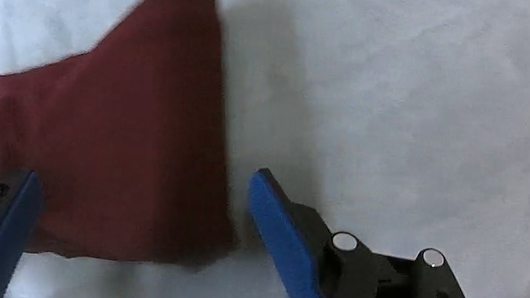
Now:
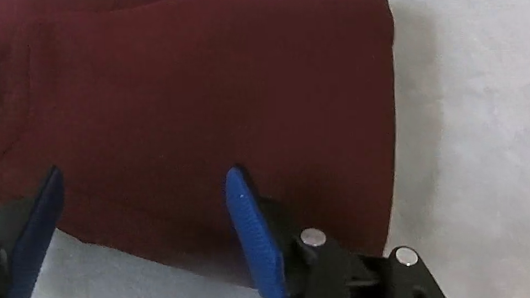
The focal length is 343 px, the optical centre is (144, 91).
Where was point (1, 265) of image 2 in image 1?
on the gripper
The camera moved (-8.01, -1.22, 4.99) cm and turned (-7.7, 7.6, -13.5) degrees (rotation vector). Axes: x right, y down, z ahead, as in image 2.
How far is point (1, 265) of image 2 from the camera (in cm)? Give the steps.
Match in image 1: it moves with the camera, so can't triangulate
Depth ~ 6.8 cm
